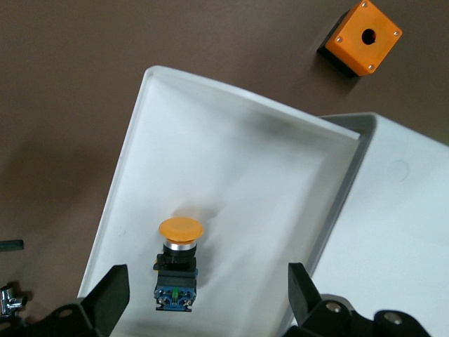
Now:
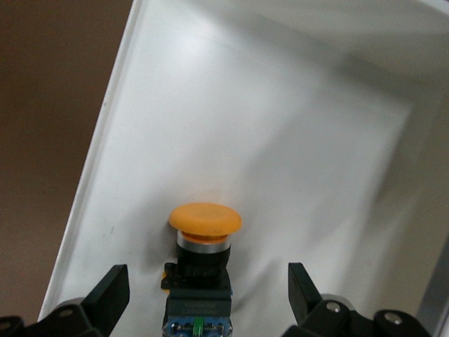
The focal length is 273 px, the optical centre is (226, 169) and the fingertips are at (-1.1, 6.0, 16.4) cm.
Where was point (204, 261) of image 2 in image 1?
[179, 254]
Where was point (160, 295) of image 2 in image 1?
[154, 273]
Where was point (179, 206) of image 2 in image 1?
[165, 220]
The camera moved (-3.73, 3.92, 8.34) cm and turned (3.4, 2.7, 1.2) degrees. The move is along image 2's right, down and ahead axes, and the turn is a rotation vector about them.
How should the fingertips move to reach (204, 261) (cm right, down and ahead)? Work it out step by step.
In image 1: (179, 254)
Lens distortion: small
Without the rotation = (179, 254) rotated by (-3.4, -2.7, -1.2) degrees = (167, 274)
Disparity in x = 167 - 204 = -37 px
Pixels from centre = 167 - 226 = -59 px
Depth = (focal length × move right - pixels from centre × move ahead) / disparity = (273 × (-3.73) - (-59) × 8.34) / (-37) = (-1018.29 - (-492.06)) / (-37) = -526.23 / (-37) = 14.2 cm
Right of the camera = (x - centre x) × depth / focal length = (204 - 226) × 14.2 / 273 = -1.1 cm
Down from the camera = (y - centre y) × depth / focal length = (261 - 169) × 14.2 / 273 = 4.8 cm
Offset = (right, down, depth) - fingertips = (-1.1, 4.8, 14.2) - (-1.1, 6.0, 16.4) = (0.0, -1.2, -2.2) cm
Would the fingertips close on that exact spot? maybe
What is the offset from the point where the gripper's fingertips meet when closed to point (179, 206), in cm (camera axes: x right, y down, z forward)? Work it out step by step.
In image 1: (165, 220)
Lens distortion: small
Without the rotation = (165, 220) rotated by (-3.4, -2.7, -1.2) degrees = (152, 239)
Disparity in y = 239 - 206 = 33 px
Pixels from centre = 239 - 169 = 70 px
Depth = (focal length × move down - pixels from centre × move ahead) / disparity = (273 × 3.92 - 70 × 8.34) / 33 = (1070.16 - 583.8) / 33 = 486.36 / 33 = 14.7 cm
Right of the camera = (x - centre x) × depth / focal length = (179 - 226) × 14.7 / 273 = -2.5 cm
Down from the camera = (y - centre y) × depth / focal length = (206 - 169) × 14.7 / 273 = 2.0 cm
Offset = (right, down, depth) - fingertips = (-2.5, 2.0, 14.7) - (-1.1, 6.0, 16.4) = (-1.4, -4.0, -1.7) cm
Would the fingertips close on that exact spot? no
